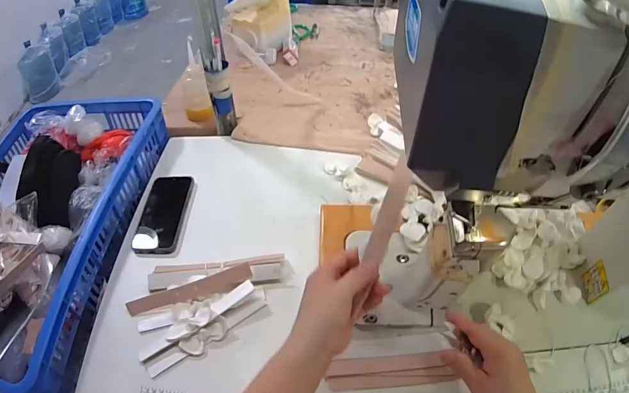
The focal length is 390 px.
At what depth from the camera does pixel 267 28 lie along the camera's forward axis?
2.995 feet

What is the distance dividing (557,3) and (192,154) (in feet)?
2.159

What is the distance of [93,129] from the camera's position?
73.9 centimetres

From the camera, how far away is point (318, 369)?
34.4 centimetres

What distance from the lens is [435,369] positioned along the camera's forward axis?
1.386 ft

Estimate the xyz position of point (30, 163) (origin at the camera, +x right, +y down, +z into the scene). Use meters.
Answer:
(-0.516, -0.070, 0.575)

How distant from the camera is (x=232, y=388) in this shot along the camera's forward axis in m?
0.424

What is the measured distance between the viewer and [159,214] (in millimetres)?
600

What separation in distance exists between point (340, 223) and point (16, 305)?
1.740ft

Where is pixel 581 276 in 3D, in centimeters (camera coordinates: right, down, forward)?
(40.3, 11.5, 48.3)

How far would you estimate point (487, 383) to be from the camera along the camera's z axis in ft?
1.048

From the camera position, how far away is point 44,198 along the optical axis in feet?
1.854

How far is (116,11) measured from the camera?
2.994 meters

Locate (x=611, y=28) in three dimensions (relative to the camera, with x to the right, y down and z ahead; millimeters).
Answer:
(141, -85, 136)

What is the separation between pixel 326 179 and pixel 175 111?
408 millimetres
